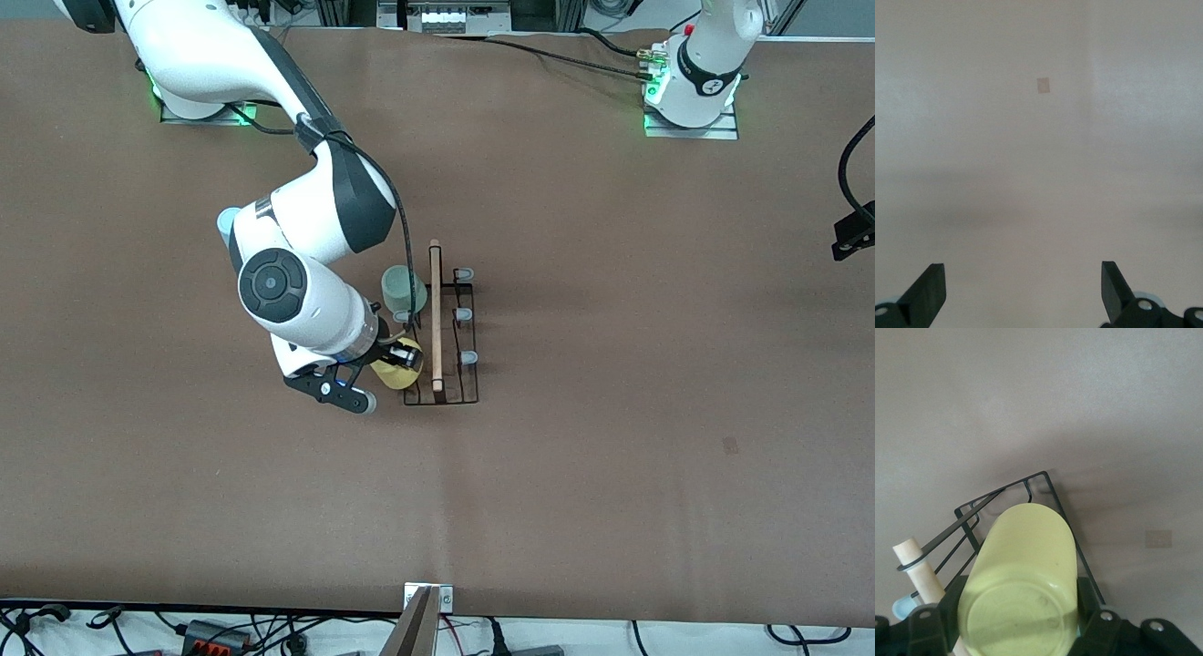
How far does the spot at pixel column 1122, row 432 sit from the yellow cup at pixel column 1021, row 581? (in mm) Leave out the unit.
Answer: 219
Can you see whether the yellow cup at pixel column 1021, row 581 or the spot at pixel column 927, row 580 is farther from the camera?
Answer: spot at pixel column 927, row 580
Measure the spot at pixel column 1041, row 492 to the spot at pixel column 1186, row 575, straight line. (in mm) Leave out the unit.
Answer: 204
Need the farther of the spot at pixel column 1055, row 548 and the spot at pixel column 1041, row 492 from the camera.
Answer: spot at pixel column 1041, row 492
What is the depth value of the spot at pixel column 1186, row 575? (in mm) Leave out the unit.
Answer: 316
